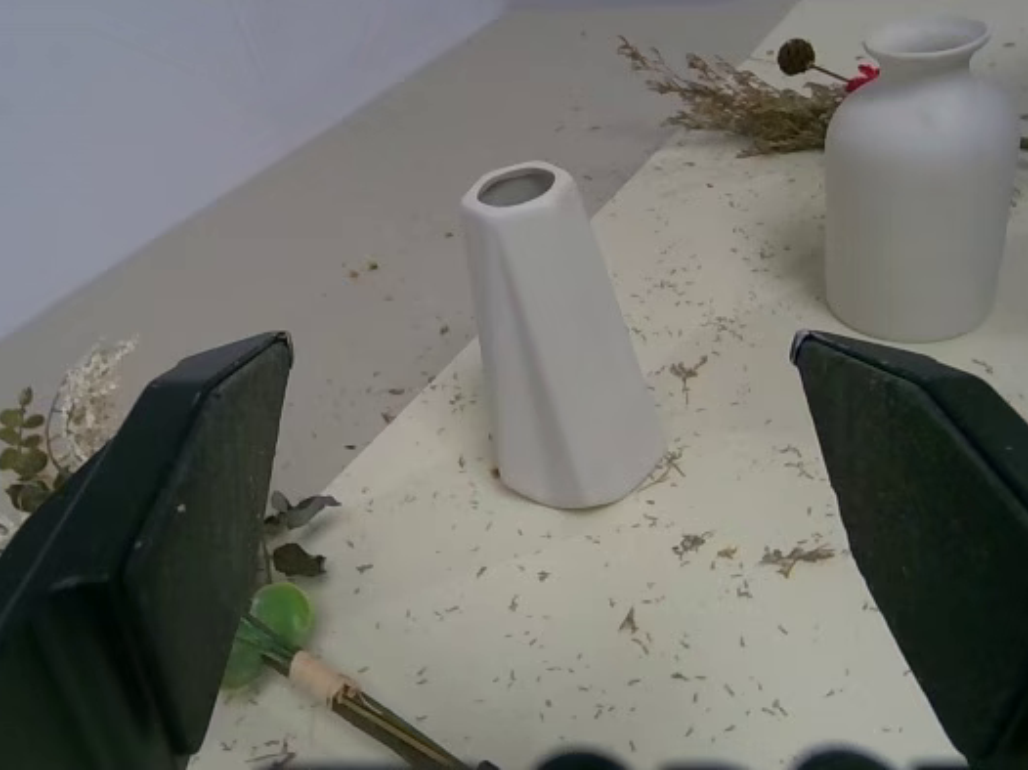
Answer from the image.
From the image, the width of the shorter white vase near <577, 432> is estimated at 5.5 cm.
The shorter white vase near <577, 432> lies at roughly 30.1 cm from the camera.
